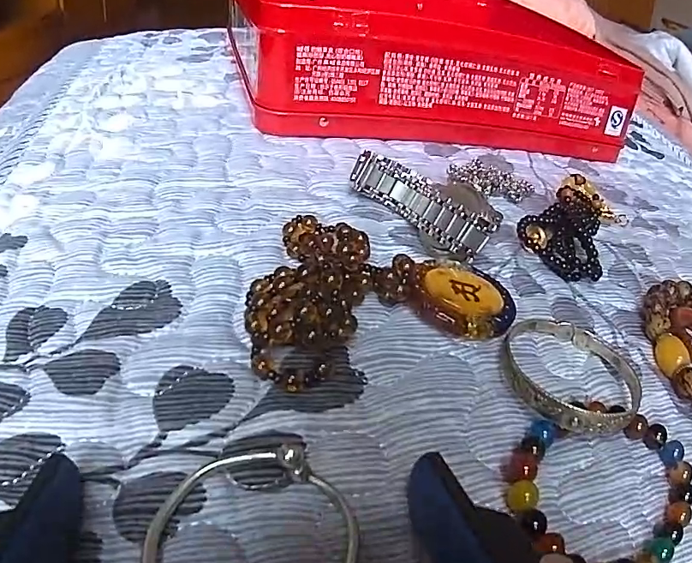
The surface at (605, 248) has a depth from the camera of 8.9 in.
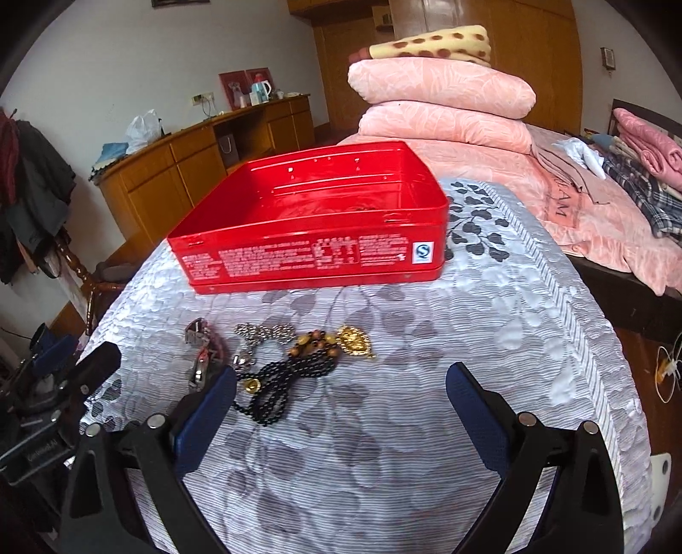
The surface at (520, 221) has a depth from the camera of 10.2 in.
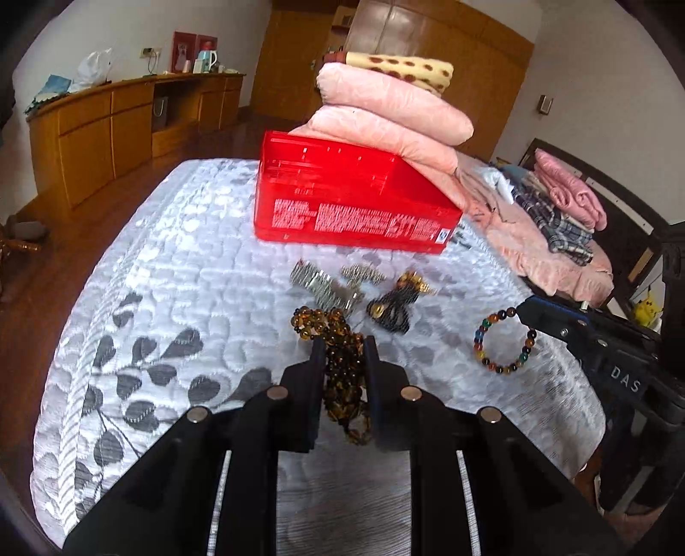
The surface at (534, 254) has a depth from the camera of 35.4 in.
